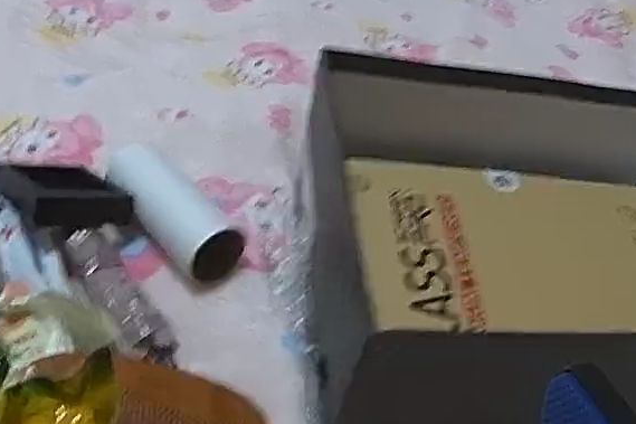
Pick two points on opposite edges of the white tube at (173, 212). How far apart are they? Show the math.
Real size: about 10.5 cm
Endpoints: (115, 153), (231, 272)
Apparent size = sqrt((231 - 115)^2 + (272 - 153)^2) = 166 px
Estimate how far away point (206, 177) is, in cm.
46.4
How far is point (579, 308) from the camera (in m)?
0.375
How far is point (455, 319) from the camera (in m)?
0.365
